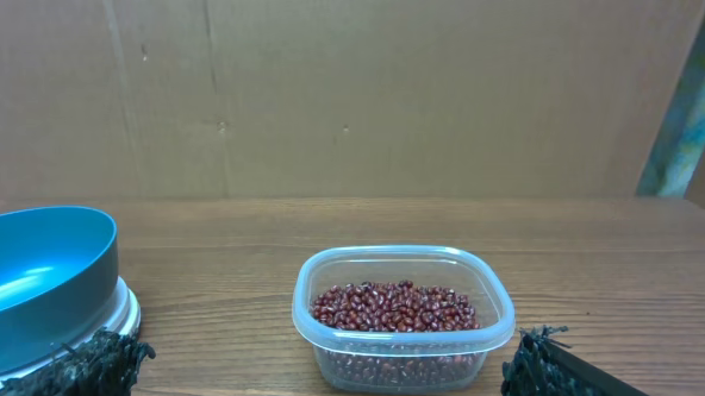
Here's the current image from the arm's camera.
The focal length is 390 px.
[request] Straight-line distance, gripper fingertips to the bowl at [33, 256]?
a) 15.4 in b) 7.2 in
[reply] a)
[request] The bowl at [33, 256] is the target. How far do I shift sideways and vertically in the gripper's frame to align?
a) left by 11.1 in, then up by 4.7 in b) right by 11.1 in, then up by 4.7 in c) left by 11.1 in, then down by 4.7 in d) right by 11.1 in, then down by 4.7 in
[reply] c)
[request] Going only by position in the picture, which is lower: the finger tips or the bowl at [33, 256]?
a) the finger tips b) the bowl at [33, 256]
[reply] a)
